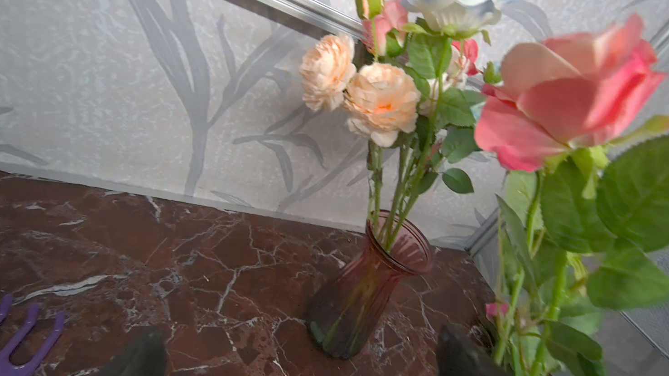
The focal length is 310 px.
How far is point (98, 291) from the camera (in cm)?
41.6
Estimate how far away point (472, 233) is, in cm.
90.1
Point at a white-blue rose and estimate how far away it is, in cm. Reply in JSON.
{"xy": [457, 1], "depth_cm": 25.3}
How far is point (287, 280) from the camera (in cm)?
55.3
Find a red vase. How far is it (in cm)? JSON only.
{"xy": [345, 309], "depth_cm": 43.7}
